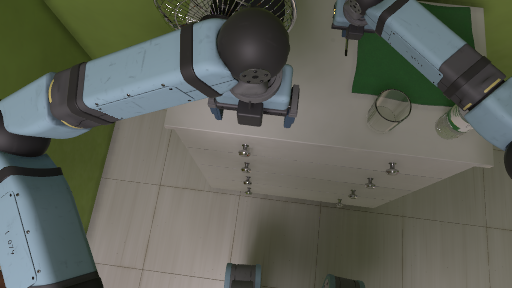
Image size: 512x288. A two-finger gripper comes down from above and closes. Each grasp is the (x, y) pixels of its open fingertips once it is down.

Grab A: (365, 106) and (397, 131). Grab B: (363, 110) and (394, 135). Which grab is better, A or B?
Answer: A

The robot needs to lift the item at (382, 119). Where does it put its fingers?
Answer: [[366, 108], [397, 131]]

